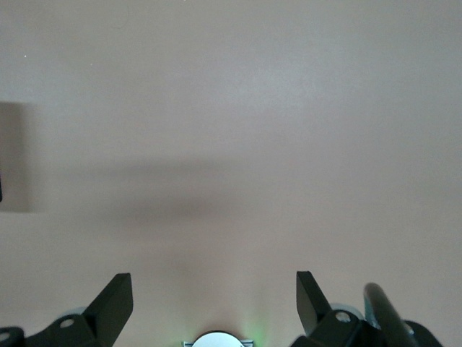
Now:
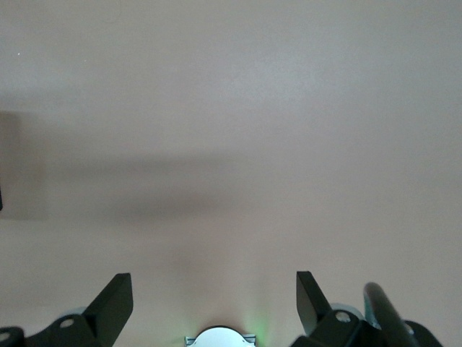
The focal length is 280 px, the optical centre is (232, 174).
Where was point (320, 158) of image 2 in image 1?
[321, 165]
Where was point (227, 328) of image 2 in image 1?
[225, 333]
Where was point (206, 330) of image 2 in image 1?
[204, 335]
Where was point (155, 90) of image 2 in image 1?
[159, 94]
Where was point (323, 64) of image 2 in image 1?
[325, 74]
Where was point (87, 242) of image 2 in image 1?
[87, 244]
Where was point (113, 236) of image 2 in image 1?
[113, 239]
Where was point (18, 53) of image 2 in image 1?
[24, 56]
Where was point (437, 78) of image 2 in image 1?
[434, 90]
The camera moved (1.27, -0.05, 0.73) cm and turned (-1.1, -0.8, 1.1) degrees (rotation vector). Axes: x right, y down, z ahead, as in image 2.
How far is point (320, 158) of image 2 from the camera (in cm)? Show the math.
Match in image 1: (321, 165)
Lens distortion: small
Without the rotation = (321, 165) rotated by (1.1, 0.8, -1.1) degrees = (325, 158)
Shift in x = 325 - 320 = 5 px, too small to triangulate
Depth by eye ≈ 63.3 cm
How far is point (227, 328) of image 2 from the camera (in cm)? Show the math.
Match in image 1: (225, 333)
Lens distortion: small
Without the rotation = (225, 333) rotated by (1.1, 0.8, -1.1) degrees = (232, 326)
Shift in x = 232 - 227 = 5 px, too small to triangulate
Depth by eye ≈ 72.4 cm
